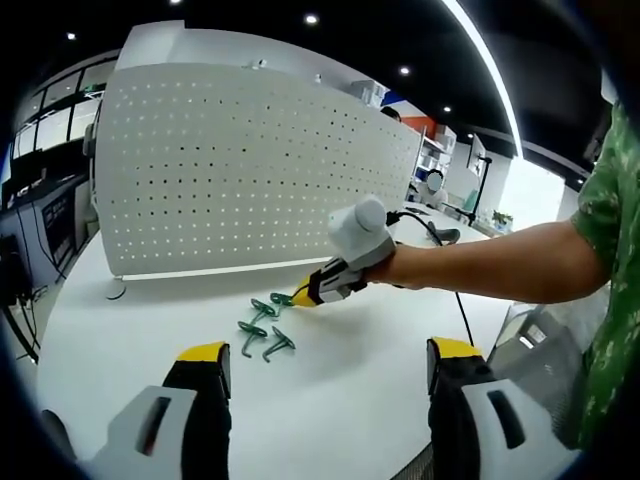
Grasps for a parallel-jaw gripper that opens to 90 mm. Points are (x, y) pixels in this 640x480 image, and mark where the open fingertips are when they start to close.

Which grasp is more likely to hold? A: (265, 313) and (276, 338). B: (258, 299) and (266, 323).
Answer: B

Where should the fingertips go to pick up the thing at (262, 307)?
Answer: [[247, 303], [280, 318]]

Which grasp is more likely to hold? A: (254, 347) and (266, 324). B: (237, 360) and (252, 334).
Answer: A

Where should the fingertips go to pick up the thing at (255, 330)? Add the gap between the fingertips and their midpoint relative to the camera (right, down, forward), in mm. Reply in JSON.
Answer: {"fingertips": [[245, 346], [257, 319]], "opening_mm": 55, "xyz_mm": [-104, 124, 268]}

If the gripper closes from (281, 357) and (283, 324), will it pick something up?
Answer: Yes

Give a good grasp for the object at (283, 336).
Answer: [[273, 357], [286, 327]]

